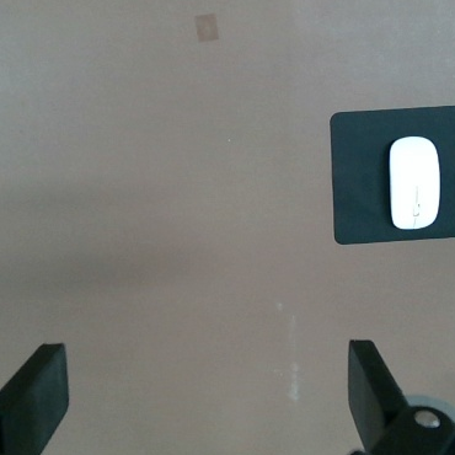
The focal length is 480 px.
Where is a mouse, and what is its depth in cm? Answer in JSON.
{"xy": [415, 174], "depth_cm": 56.8}
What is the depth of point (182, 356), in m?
0.607
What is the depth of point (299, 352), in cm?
60.8
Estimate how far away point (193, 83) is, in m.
0.558
